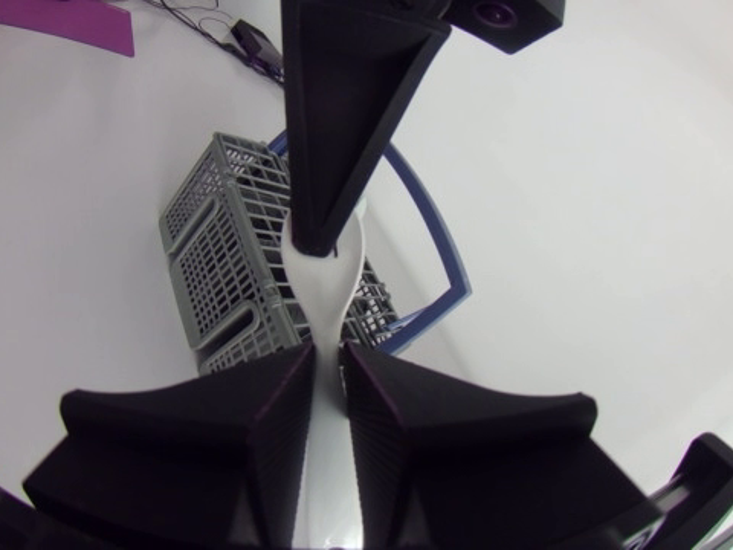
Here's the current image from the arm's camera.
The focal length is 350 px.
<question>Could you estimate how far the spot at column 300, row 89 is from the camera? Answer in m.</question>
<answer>0.085 meters</answer>
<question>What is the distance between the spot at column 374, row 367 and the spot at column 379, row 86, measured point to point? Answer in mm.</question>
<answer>76 millimeters</answer>
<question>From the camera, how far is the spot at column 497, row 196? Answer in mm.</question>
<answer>699 millimeters</answer>
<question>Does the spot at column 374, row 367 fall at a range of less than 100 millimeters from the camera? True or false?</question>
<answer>true</answer>
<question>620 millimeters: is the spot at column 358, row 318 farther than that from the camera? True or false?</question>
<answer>false</answer>
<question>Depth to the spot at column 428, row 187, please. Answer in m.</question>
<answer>0.773 meters</answer>
